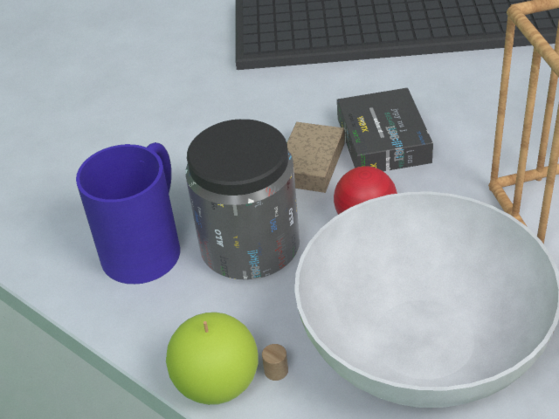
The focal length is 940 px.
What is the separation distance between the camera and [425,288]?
2.577 feet

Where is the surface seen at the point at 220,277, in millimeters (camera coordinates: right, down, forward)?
(-51, 59, 821)

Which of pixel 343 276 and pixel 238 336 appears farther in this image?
pixel 343 276

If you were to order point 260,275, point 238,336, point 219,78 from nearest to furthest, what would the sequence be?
1. point 238,336
2. point 260,275
3. point 219,78

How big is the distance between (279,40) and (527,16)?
0.905ft

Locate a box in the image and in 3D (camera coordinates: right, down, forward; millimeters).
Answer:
(384, 130), at (101, -76, 907)

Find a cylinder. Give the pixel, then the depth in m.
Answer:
(275,361), 0.723 m

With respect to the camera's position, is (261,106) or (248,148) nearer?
(248,148)

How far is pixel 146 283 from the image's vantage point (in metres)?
0.822

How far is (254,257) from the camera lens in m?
0.790

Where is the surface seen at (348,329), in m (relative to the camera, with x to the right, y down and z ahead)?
(0.056, 0.096, 0.755)

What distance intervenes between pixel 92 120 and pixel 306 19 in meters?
0.271

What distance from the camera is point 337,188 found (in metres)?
0.829

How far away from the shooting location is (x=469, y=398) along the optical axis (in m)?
0.648

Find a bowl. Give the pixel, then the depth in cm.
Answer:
(428, 298), 78.0 cm

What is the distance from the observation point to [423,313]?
76.9cm

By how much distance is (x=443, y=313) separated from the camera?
768 mm

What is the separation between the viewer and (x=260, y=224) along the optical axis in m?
0.767

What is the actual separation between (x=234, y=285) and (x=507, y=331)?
23.1 centimetres

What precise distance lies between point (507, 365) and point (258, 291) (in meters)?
0.219
